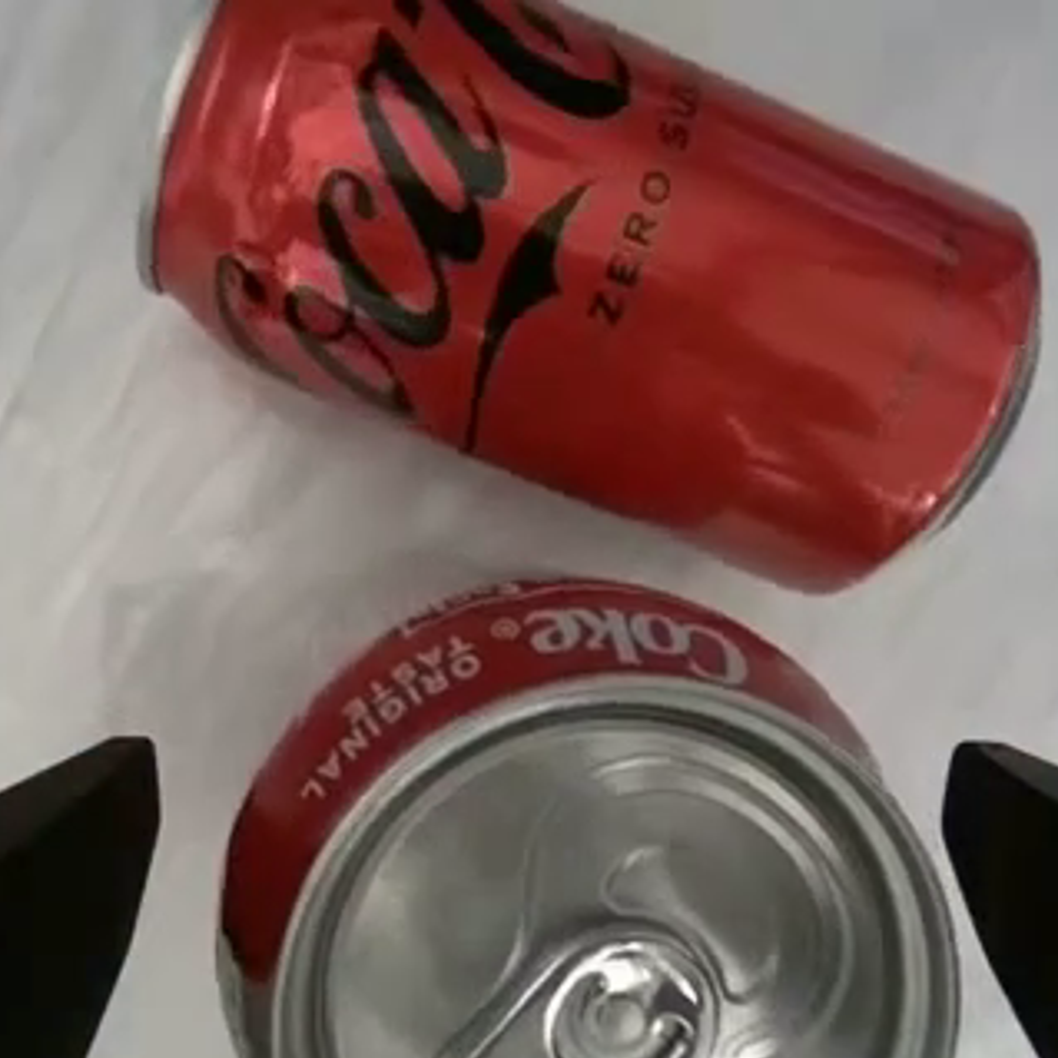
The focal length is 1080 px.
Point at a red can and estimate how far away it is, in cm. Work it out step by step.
Position in the image: (525, 237)
Opposite edges: (169, 89), (1008, 432)
Size in pixels = sqrt((1008 - 169)^2 + (432 - 89)^2) = 906 px
Physical size: about 11.7 cm
Depth = focal length * physical size / size in pixels = 1080 * 11.7 / 906 = 13.9 cm
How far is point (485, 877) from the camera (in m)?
0.102
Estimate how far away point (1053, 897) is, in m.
0.088
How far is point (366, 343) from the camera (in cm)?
14.0
